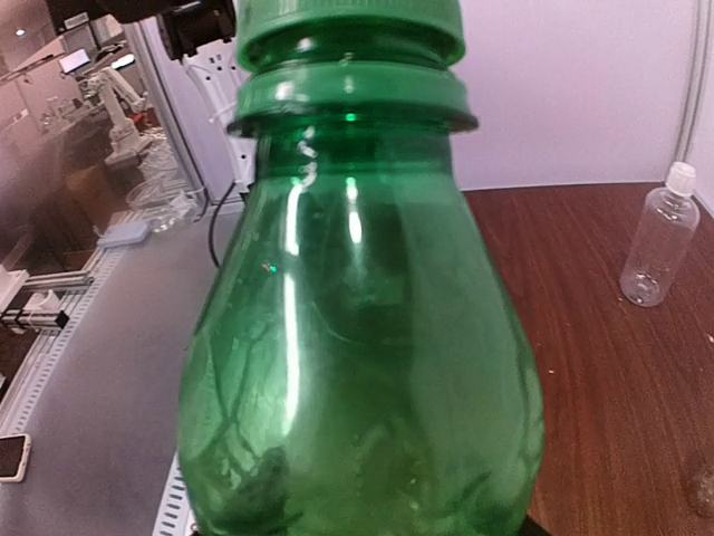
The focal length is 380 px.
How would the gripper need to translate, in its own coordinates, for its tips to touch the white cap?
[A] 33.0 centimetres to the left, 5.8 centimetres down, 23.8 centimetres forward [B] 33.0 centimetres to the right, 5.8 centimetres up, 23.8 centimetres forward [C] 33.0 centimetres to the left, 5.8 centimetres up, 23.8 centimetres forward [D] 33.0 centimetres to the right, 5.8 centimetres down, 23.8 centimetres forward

[B] 33.0 centimetres to the right, 5.8 centimetres up, 23.8 centimetres forward

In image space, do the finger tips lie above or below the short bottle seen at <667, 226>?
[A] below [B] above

[A] below

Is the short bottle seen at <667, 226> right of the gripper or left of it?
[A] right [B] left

[A] right

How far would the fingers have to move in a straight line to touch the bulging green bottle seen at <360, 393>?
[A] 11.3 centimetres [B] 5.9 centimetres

[B] 5.9 centimetres

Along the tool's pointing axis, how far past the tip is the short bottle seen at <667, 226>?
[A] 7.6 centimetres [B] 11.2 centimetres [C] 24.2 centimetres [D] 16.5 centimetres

[C] 24.2 centimetres

